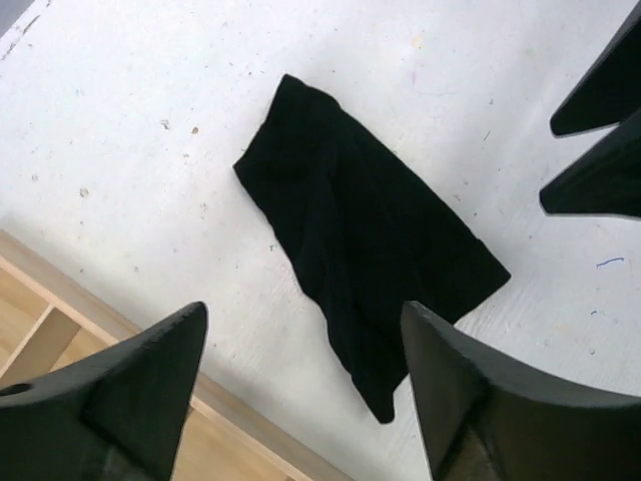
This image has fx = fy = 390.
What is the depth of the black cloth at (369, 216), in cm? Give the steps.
Actual span ≈ 12.7 cm
Opposite edges: (301, 285), (412, 173)
Span in the image = √((412 − 301)² + (285 − 173)²) = 158 px
Depth = focal length × actual span / span in the image = 390 × 12.7 / 158 = 31.3 cm
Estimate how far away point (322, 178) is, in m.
0.307
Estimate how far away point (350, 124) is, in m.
0.318
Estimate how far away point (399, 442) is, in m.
0.292
